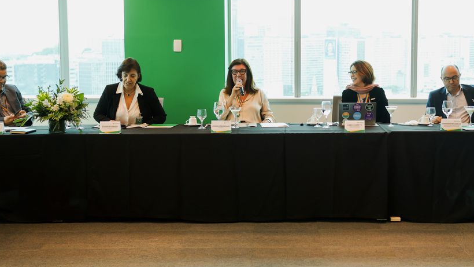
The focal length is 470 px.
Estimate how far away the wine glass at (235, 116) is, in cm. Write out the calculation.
Edge pixels: (235, 106), (233, 128)
Physical size ≈ 18.5 cm
Size in the image = √((235 − 233)² + (128 − 106)²) = 22 px
Distance = focal length × physical size / size in the image = 470 × 18.5 / 22 = 395.2 cm
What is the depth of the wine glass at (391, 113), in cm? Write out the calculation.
Edge pixels: (391, 105), (390, 126)
Physical size ≈ 17.5 cm
Size in the image = √((391 − 390)² + (126 − 105)²) = 21 px
Distance = focal length × physical size / size in the image = 470 × 17.5 / 21 = 391.7 cm
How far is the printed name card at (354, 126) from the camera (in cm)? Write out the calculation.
Edge pixels: (343, 126), (365, 126)
Physical size ≈ 17.1 cm
Size in the image = 365 − 343 = 22 px
Distance = focal length × physical size / size in the image = 470 × 17.1 / 22 = 365.3 cm
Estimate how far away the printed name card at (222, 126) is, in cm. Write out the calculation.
Edge pixels: (210, 126), (231, 126)
Physical size ≈ 16.9 cm
Size in the image = 231 − 210 = 21 px
Distance = focal length × physical size / size in the image = 470 × 16.9 / 21 = 378.2 cm
